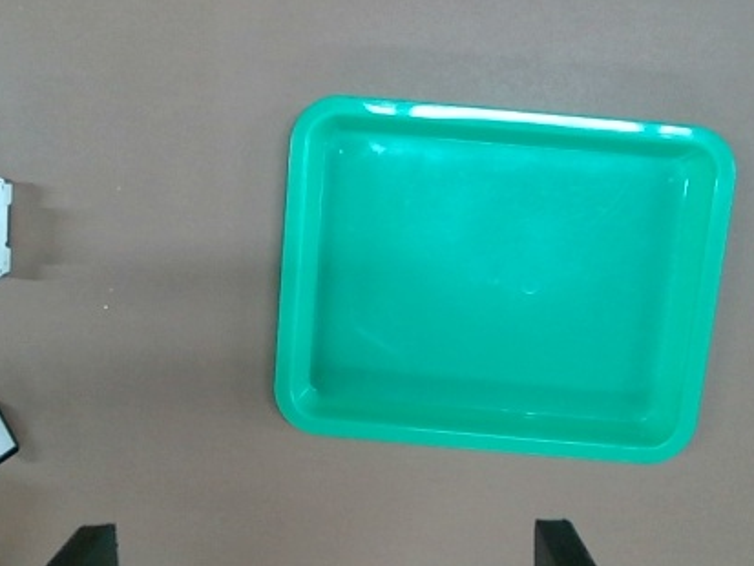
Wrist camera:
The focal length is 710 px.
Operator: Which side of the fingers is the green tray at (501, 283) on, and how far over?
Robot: Right by 11.6 cm
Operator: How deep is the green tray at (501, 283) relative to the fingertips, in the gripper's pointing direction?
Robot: Roughly 40.3 cm
